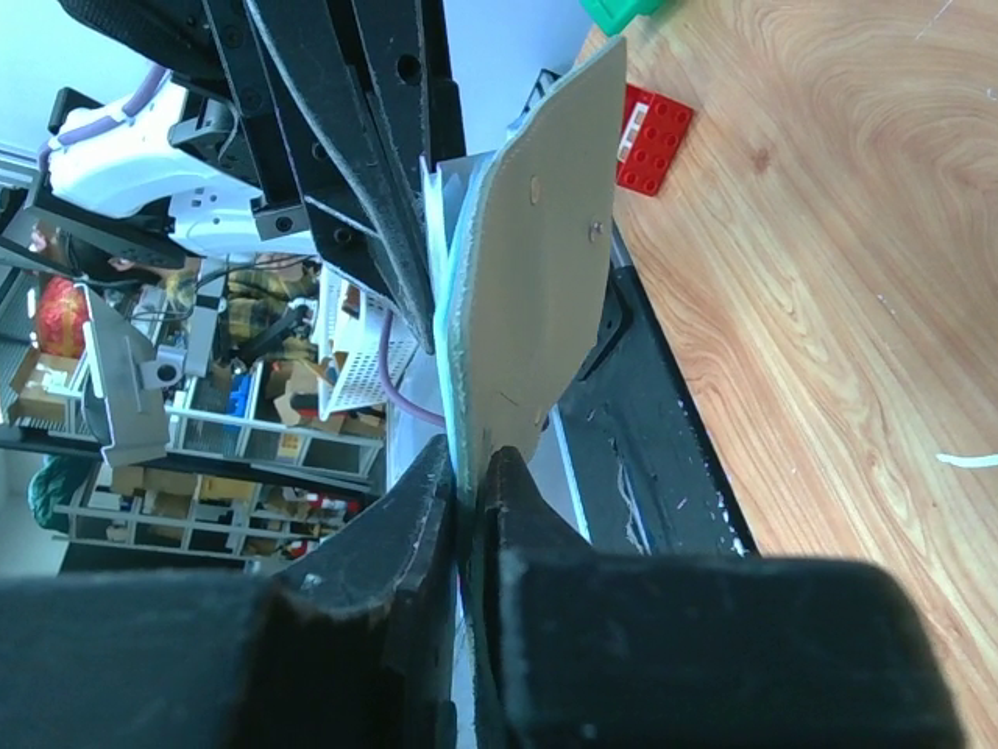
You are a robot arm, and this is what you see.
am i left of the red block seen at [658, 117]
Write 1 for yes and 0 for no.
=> 1
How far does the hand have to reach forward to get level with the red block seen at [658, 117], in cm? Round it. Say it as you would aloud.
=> thirty-three centimetres
